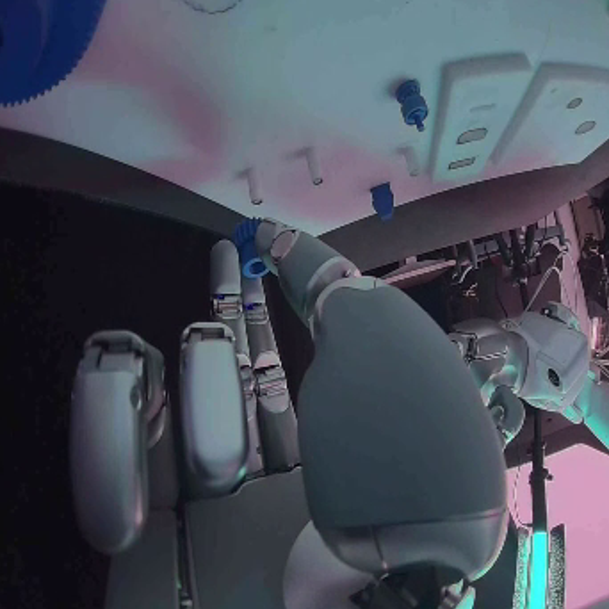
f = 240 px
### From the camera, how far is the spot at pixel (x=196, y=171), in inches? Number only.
5.2

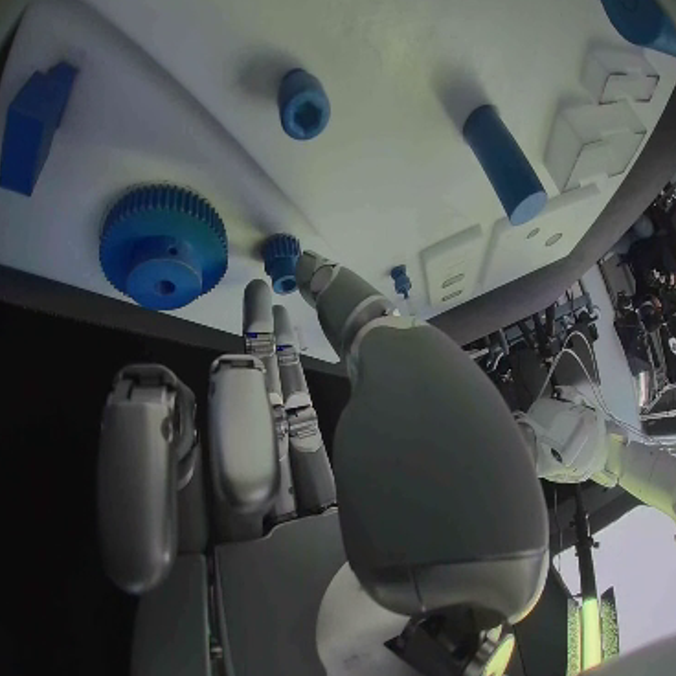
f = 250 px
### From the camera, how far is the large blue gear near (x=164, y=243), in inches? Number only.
3.3

